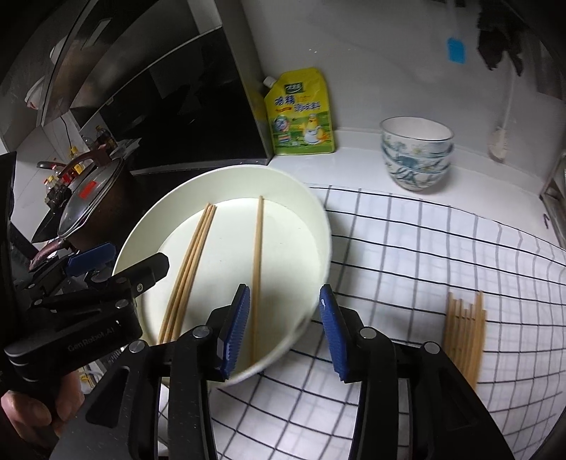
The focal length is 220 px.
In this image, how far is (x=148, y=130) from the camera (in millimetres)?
446

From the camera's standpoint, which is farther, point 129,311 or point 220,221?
point 220,221

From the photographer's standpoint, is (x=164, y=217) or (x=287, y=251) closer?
(x=287, y=251)

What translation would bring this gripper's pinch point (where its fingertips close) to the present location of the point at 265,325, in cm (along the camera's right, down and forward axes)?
(-2.1, 5.1, 8.4)

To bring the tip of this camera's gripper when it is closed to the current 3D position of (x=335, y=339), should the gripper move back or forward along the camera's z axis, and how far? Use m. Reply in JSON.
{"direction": "back", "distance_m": 0.051}

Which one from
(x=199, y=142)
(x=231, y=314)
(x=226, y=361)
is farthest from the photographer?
(x=199, y=142)

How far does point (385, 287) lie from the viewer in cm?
23.0

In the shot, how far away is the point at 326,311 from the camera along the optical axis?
0.097 m

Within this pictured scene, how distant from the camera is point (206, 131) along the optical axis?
403 millimetres

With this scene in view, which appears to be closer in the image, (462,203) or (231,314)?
(231,314)

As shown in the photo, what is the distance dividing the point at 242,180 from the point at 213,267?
0.433 ft

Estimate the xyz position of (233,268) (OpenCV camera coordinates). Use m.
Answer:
(-0.063, 0.034, 0.263)

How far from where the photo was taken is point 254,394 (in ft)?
0.624

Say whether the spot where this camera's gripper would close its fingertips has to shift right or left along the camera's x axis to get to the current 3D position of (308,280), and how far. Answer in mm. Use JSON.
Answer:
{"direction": "right", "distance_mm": 25}

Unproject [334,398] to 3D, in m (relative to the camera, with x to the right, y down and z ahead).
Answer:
(0.051, 0.159, 0.173)

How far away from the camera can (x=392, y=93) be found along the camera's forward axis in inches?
11.14

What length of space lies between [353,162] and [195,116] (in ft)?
1.103

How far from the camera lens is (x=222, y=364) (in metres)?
0.064

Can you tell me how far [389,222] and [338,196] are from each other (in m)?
0.086

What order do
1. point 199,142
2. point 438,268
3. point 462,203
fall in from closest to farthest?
point 438,268
point 462,203
point 199,142

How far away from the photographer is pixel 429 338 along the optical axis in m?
0.181

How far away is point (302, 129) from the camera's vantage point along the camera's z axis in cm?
38.3

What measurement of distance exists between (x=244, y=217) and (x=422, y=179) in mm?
266

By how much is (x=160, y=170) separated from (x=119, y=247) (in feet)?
1.178

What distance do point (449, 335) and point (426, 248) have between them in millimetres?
117

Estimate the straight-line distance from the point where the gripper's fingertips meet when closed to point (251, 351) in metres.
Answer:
0.107

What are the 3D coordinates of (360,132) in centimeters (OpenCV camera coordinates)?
(14.9, -21.3, 36.9)
